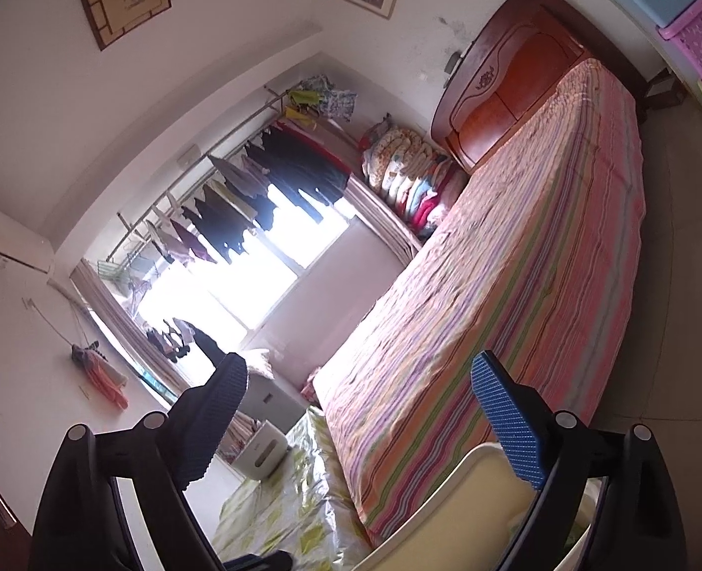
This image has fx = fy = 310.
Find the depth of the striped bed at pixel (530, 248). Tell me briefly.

Its depth is about 521 mm.

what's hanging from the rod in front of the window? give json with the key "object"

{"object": "clothes"}

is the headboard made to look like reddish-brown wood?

yes, it is

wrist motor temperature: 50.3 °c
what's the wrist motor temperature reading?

50.3 °c

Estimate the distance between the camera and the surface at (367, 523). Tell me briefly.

The depth is 345 mm.

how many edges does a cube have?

a cube has 12 edges.

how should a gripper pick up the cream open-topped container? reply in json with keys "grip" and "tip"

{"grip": "pinch one side wall at the rim", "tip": "lift slowly and keep it upright so nothing inside spills"}

